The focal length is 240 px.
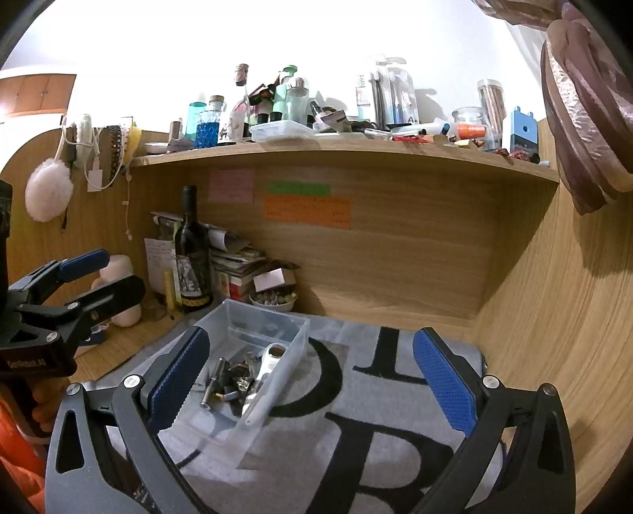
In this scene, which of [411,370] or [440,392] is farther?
[411,370]

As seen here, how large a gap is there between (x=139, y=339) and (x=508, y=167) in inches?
26.70

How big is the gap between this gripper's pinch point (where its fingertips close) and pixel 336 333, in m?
0.371

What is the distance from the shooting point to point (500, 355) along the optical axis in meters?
0.290

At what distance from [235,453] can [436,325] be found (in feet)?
1.559

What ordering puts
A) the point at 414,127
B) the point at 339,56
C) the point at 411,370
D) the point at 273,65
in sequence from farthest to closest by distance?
the point at 273,65 > the point at 339,56 > the point at 411,370 > the point at 414,127

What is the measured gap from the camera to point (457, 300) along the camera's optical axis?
0.461 meters

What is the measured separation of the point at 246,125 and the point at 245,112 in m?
0.024

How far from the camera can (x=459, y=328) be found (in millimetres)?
470

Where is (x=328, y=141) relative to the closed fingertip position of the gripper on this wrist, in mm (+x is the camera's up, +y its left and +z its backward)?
(183, -21, -140)

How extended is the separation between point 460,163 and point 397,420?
35.0 cm

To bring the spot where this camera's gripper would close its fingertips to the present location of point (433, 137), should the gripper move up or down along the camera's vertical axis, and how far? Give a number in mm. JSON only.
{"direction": "up", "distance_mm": 180}

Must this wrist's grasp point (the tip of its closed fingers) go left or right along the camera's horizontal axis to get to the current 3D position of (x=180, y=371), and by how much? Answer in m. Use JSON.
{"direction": "left", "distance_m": 0.050}

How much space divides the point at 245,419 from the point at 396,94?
0.564 metres

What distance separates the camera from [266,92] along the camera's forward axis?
41.8 cm

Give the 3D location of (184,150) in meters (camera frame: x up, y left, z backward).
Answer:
(0.225, 0.251, -0.405)

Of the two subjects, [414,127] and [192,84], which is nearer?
[414,127]

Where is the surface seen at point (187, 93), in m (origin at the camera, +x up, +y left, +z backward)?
(0.542, 0.392, -0.568)

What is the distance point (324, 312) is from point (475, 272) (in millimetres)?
363

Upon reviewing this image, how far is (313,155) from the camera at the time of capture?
13.30 inches

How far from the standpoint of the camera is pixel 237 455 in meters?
0.209

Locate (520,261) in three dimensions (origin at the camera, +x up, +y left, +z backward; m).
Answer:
(0.002, -0.336, -0.282)

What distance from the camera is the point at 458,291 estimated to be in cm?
45.6

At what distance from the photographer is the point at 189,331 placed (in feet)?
0.319

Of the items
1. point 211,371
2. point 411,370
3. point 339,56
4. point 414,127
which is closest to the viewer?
point 414,127

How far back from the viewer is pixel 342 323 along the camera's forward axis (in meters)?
0.514

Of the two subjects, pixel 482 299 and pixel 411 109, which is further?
pixel 482 299
